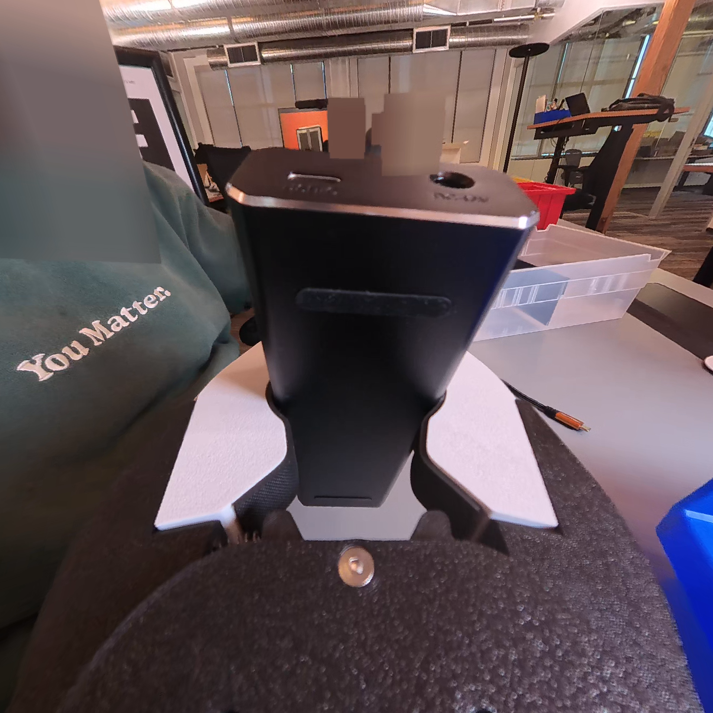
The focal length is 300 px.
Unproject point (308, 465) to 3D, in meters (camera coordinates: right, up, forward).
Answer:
(-0.018, -0.041, 0.111)

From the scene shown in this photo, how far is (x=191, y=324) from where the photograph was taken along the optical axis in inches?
12.09

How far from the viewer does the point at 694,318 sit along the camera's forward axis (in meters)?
0.448

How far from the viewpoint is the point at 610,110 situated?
8.200ft

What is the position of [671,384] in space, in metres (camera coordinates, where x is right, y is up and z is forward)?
(0.347, -0.031, 0.330)

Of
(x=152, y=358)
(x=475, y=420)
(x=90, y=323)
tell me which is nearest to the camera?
(x=475, y=420)

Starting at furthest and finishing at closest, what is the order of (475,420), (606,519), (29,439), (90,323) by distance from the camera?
(90,323), (29,439), (475,420), (606,519)

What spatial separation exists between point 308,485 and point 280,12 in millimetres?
6329

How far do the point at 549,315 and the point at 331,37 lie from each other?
6.850m

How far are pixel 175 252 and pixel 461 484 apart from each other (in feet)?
1.243

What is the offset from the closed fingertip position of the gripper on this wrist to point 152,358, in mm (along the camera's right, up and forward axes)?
(-178, -10, 118)

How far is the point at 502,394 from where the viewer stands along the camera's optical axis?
92 millimetres

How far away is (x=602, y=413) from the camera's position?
0.297 m

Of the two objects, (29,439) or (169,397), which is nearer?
(29,439)

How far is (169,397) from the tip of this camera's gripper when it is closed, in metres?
0.224

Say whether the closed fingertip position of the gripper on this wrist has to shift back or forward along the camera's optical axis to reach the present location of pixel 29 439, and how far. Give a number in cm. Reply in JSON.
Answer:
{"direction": "forward", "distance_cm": 3.7}

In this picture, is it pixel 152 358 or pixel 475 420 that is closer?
pixel 475 420

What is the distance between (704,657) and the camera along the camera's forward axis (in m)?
0.154

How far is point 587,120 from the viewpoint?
8.345 ft

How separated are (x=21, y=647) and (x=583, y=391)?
491mm

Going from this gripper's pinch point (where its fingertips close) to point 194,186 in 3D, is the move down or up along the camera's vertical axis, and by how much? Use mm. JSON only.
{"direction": "up", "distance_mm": 388}

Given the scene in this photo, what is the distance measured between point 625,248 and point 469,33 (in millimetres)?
6861

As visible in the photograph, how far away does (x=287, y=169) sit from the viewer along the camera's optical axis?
51 millimetres

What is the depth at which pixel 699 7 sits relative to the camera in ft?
12.281

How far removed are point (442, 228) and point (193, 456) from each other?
0.242ft

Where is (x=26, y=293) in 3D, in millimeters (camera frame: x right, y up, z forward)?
(-219, 42, 199)
